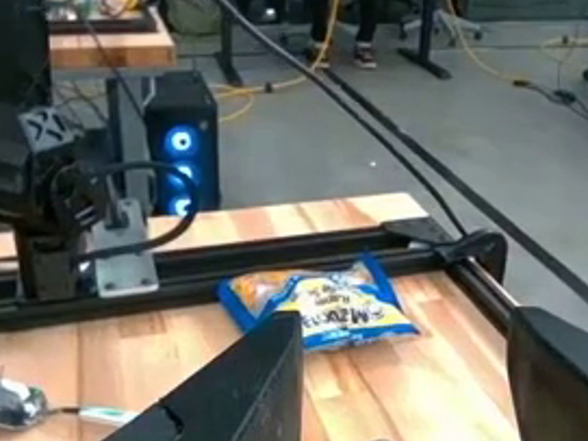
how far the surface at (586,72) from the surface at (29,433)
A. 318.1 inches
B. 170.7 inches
B
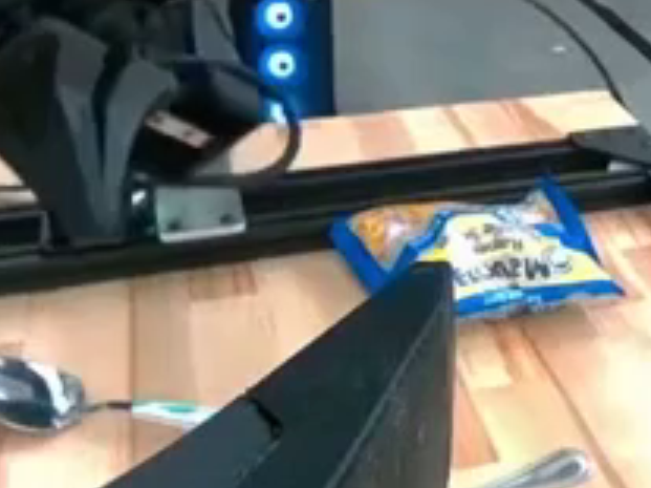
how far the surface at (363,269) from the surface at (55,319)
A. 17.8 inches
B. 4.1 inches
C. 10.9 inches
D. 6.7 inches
D
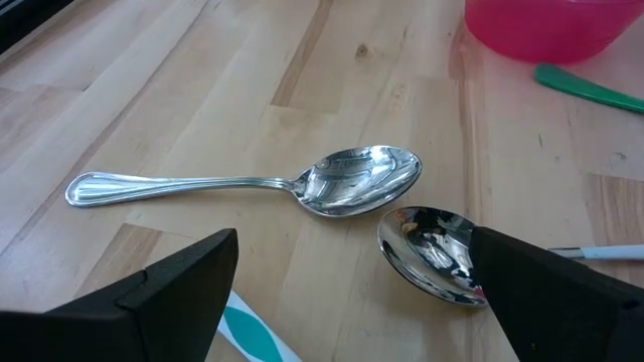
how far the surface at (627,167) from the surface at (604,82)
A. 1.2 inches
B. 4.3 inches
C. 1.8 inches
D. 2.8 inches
D
